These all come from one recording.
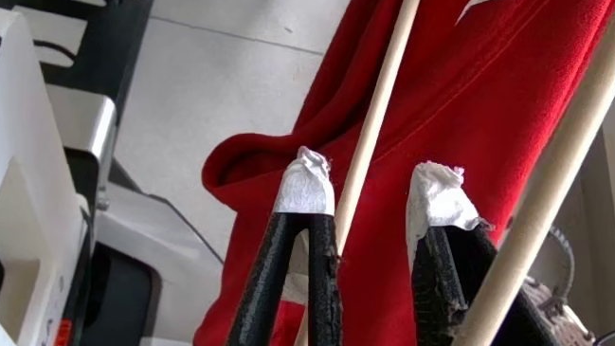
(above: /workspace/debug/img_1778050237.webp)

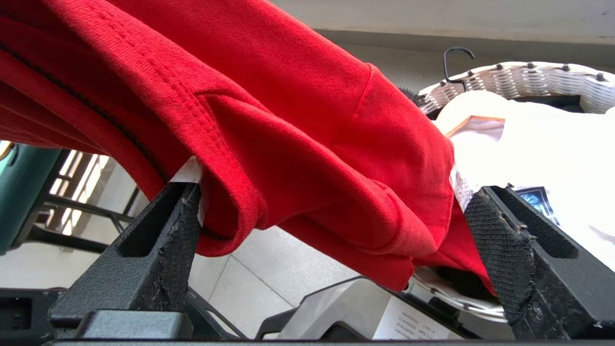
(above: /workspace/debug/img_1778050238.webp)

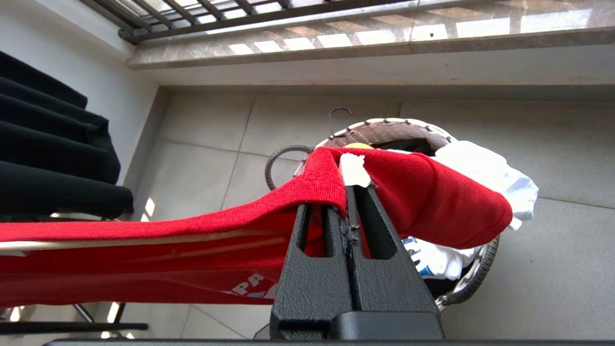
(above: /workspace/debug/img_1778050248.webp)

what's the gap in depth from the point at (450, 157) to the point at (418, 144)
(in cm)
10.4cm.
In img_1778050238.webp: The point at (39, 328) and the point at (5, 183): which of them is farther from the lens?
The point at (5, 183).
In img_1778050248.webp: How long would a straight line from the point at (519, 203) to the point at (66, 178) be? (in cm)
76.8cm.
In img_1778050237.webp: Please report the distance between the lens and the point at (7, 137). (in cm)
26.1cm.
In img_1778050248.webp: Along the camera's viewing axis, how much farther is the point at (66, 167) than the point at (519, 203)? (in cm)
13.0cm.
